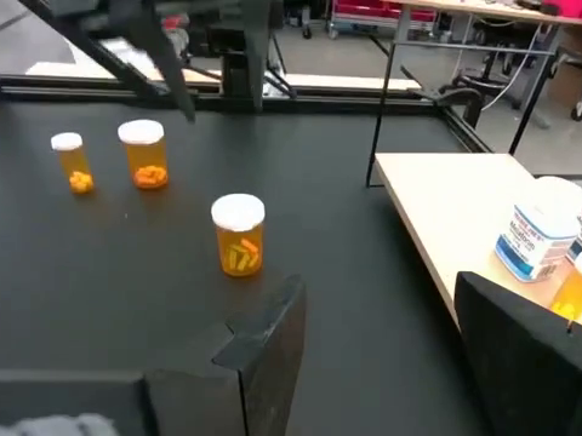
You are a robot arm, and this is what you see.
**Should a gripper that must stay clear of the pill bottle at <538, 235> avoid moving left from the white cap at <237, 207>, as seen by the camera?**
no

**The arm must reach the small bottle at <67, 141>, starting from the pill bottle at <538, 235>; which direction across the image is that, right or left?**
left

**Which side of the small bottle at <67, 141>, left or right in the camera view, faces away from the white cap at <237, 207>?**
left

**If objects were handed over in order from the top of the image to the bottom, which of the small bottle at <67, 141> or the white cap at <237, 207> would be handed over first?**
the small bottle

